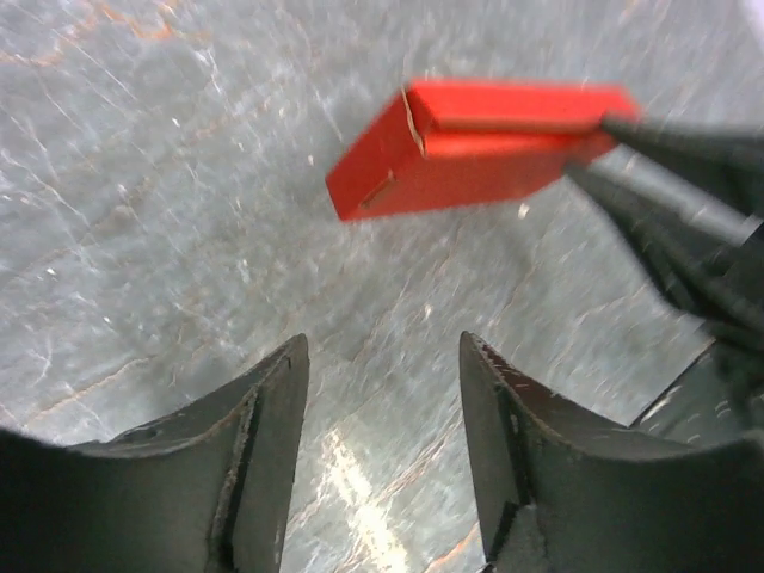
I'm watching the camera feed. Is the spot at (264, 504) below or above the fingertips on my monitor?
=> The spot at (264, 504) appears below the fingertips in the photo.
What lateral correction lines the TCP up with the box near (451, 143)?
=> It's 0.026 m to the right.
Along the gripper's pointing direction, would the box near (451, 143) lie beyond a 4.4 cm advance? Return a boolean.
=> true
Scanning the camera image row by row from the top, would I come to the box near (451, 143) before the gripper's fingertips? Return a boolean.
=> True.
